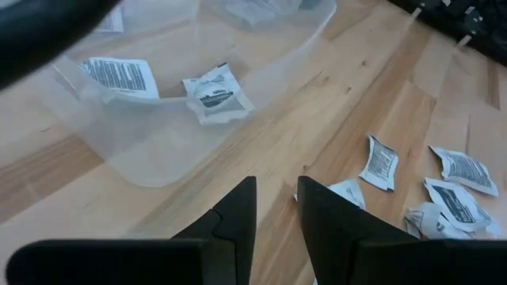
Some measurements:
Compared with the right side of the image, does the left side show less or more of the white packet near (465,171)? Less
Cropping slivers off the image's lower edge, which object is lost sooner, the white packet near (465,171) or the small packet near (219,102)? The white packet
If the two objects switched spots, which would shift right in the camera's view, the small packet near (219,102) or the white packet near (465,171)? The small packet
